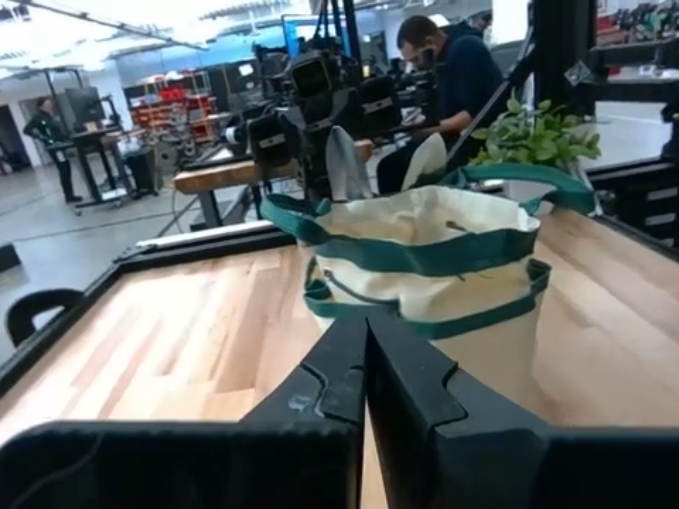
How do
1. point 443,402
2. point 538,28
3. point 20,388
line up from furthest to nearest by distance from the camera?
point 538,28 → point 20,388 → point 443,402

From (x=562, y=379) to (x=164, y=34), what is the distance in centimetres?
506.9

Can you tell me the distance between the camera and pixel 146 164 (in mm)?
4779

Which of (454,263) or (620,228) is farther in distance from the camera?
(620,228)

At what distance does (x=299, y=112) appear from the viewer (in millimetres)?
545

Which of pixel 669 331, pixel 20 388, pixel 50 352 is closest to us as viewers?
pixel 669 331

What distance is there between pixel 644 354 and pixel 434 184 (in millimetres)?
226

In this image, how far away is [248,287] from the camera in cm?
65.7

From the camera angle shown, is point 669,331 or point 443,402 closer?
point 443,402

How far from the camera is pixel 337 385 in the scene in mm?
69

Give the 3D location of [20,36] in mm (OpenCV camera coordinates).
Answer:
(-3132, -2145, 4367)

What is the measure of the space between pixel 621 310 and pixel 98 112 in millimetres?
5280

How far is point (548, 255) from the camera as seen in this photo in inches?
23.42

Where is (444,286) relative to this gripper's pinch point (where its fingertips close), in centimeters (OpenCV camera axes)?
(5.4, -0.2, 15.7)

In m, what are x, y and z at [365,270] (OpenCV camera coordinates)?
(0.016, 0.010, 0.285)

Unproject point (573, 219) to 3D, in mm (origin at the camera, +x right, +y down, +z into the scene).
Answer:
(348, -51, 691)

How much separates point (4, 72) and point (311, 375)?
5.83 metres

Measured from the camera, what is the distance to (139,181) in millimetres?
4792

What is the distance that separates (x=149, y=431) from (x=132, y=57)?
17.555 feet

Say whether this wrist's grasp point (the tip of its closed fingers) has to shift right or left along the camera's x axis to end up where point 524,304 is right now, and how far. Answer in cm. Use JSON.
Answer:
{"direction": "right", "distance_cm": 10.6}

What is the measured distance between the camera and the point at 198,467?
35 mm

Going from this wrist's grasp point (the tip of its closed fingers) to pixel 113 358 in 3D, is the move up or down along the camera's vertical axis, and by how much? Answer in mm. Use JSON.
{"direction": "down", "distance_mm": 102}

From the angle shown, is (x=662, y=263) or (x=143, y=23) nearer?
(x=662, y=263)

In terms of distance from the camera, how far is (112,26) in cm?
444.4

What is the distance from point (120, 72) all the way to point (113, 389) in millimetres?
4989

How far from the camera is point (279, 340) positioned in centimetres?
50.3

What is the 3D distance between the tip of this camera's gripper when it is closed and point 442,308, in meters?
0.17
